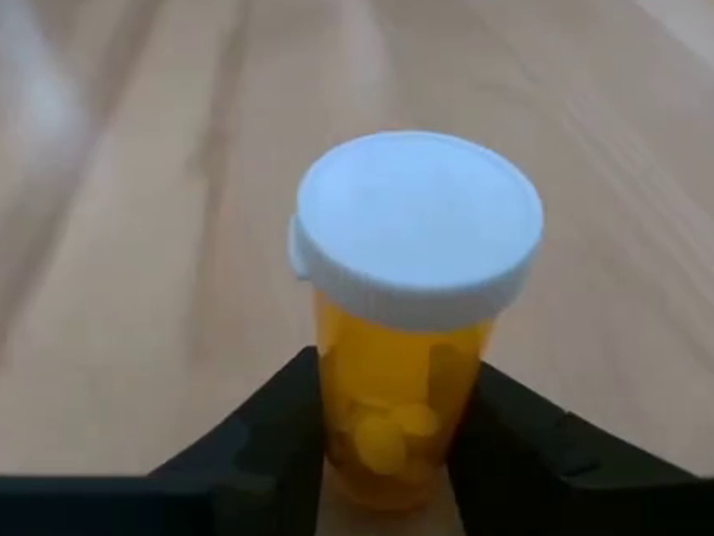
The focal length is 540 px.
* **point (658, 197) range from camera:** 16.6 centimetres
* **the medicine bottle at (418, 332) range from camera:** 5.6 centimetres
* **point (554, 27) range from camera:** 25.6 centimetres
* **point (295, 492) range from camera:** 6.8 centimetres
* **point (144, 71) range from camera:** 23.9 centimetres
